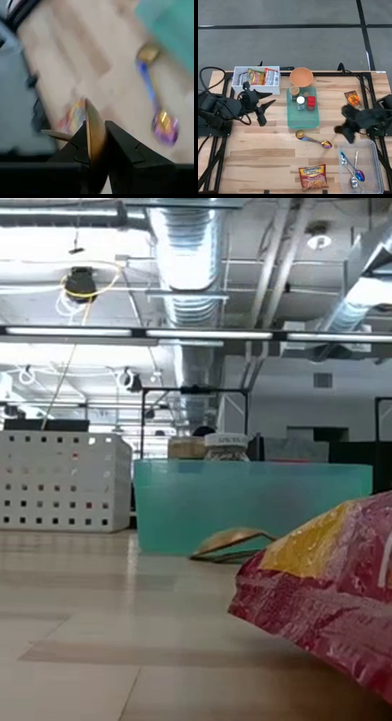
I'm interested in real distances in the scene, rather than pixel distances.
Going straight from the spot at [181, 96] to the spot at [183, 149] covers 4 in.
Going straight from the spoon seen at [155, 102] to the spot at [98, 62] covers 7 in.
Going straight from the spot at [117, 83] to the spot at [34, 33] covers 15 in.
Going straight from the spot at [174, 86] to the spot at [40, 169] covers 15 in.
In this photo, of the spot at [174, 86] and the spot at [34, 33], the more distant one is the spot at [34, 33].
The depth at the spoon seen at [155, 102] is 15 in.
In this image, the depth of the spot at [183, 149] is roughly 13 in.
